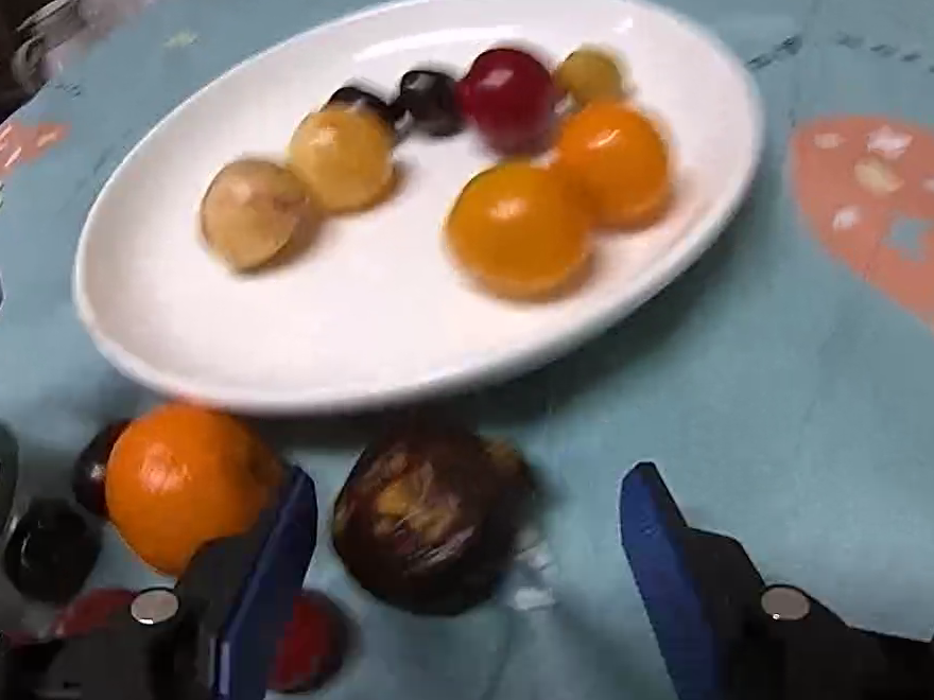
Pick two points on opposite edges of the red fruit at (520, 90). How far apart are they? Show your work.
Physical span ~ 3.4 cm
Edges: (479, 131), (545, 66)
Span in pixels = sqrt((545 - 479)**2 + (131 - 66)**2) = 93 px
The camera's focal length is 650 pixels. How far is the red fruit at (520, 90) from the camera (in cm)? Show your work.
Depth = focal length * physical span / span in pixels = 650 * 3.4 / 93 = 23.8 cm
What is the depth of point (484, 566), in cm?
13.1
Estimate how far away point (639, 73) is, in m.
0.245
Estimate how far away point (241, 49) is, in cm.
39.9
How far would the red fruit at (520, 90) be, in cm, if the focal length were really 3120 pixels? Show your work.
Depth = focal length * physical span / span in pixels = 3120 * 3.4 / 93 = 114.1 cm
